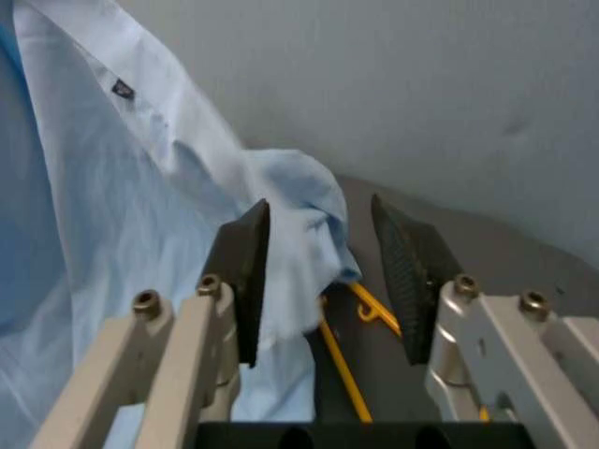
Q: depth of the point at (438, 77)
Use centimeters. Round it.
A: Maybe 43 cm.
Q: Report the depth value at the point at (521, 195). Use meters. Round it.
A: About 0.45 m.
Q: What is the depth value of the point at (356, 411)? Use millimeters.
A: That's 330 mm.
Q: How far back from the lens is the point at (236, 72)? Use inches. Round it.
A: Roughly 23 in from the viewpoint.
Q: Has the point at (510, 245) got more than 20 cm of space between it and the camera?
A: yes
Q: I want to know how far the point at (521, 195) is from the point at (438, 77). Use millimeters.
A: Somewhere around 186 mm.
